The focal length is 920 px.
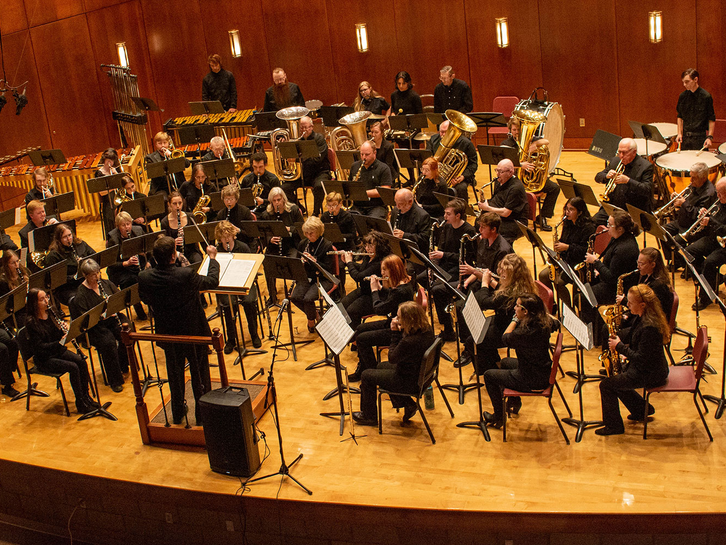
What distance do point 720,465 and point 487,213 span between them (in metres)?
2.77

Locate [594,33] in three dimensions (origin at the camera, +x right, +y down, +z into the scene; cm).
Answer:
(319, -330, 1288)

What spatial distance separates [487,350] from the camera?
715cm

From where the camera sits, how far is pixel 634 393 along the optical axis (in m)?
6.73

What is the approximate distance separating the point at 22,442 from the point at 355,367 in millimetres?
2871

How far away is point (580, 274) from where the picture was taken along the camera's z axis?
8.10 metres

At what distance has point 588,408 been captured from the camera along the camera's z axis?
7.14 meters

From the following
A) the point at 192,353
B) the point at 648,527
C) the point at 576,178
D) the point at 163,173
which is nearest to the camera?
the point at 648,527

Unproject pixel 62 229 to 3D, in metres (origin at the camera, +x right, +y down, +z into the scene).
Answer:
(-2.91, -0.41, 8.72)

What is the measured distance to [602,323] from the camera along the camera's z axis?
7457mm

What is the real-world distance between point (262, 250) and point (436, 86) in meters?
4.96

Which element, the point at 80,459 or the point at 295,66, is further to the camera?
the point at 295,66

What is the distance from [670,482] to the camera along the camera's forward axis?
611cm

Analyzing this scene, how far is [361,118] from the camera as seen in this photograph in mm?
10972

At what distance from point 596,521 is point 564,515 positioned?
7.7 inches

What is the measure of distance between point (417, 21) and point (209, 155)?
14.7 ft

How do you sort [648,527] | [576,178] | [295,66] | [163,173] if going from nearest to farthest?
[648,527] < [163,173] < [576,178] < [295,66]

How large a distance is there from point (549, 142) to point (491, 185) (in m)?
1.15

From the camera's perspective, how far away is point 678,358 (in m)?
7.65

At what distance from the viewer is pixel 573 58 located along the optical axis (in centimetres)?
1313

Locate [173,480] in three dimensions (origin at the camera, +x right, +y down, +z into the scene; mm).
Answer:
(-1383, 1520, 6654)

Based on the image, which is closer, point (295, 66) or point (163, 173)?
point (163, 173)

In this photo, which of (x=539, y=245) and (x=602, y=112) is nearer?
(x=539, y=245)
